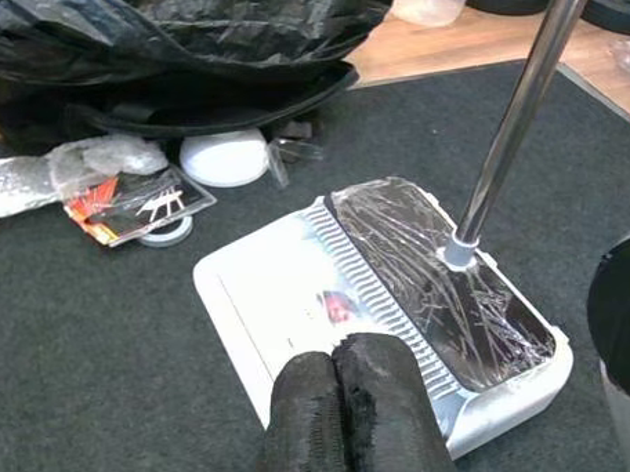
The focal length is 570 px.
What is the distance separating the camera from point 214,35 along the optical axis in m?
0.548

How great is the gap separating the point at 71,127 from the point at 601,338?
0.503 m

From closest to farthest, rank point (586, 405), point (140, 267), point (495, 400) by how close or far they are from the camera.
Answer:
1. point (495, 400)
2. point (586, 405)
3. point (140, 267)

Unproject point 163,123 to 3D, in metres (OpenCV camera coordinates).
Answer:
(-0.147, -0.109, 0.549)

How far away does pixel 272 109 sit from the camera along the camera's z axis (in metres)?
0.597

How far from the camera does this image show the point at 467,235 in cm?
43.2

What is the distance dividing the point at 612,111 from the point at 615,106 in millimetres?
13

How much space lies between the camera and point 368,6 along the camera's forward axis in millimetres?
633

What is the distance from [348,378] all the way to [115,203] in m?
0.515

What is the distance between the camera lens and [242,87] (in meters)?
0.566

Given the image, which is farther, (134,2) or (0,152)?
(0,152)

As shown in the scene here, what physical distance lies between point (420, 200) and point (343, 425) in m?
0.439

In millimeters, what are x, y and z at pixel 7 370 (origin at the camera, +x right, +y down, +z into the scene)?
(-245, 107, 435)

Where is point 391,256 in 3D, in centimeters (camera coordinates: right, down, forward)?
(6.2, 1.6, 45.1)

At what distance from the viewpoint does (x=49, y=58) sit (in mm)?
462

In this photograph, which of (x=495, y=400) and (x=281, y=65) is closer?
(x=495, y=400)

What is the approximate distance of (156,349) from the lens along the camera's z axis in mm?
458

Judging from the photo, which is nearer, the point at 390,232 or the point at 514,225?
the point at 390,232

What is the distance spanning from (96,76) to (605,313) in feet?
1.439

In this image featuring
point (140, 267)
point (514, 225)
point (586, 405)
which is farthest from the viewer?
point (514, 225)

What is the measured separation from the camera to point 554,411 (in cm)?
44.2

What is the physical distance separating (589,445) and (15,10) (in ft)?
1.813

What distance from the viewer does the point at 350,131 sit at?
2.273ft
